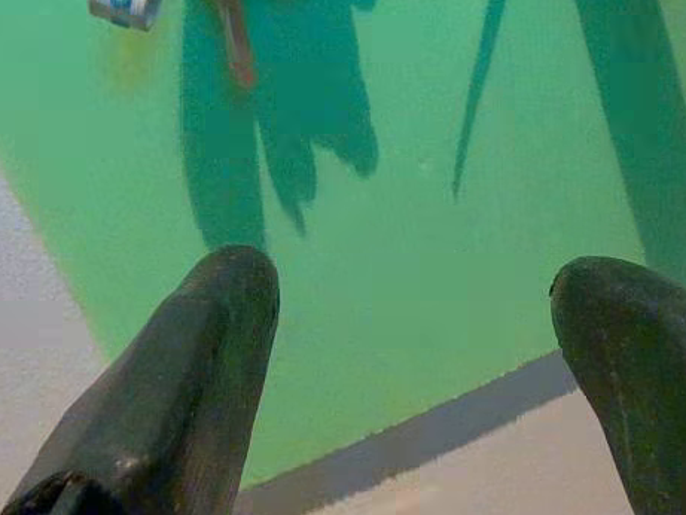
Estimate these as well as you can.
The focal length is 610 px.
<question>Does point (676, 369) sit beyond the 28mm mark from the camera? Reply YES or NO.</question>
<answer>YES.</answer>
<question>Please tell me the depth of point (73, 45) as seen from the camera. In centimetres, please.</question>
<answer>~18cm.</answer>
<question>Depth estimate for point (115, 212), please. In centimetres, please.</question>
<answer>~20cm.</answer>
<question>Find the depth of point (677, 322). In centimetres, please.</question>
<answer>~7cm.</answer>
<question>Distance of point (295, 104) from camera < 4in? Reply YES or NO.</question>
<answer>NO.</answer>
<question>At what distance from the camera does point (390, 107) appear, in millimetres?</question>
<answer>~213mm.</answer>
